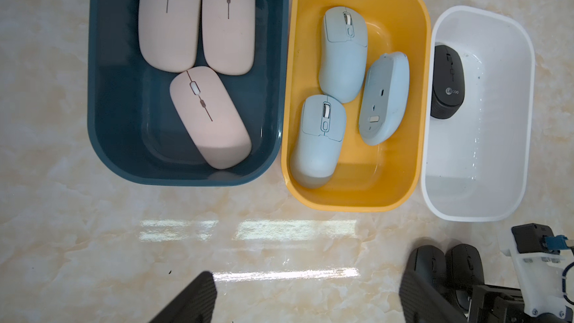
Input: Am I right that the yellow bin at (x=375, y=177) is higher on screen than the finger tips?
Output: yes
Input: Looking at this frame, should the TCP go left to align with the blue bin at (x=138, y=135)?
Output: yes
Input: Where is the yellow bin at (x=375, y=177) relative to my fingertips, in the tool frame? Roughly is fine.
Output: right by 9cm, then down by 8cm, then forward by 21cm
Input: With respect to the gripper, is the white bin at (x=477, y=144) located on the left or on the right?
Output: right
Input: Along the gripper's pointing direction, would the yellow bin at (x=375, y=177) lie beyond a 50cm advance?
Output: no
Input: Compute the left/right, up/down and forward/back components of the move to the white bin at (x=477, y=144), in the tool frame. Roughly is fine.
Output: right by 26cm, then down by 5cm, then forward by 26cm
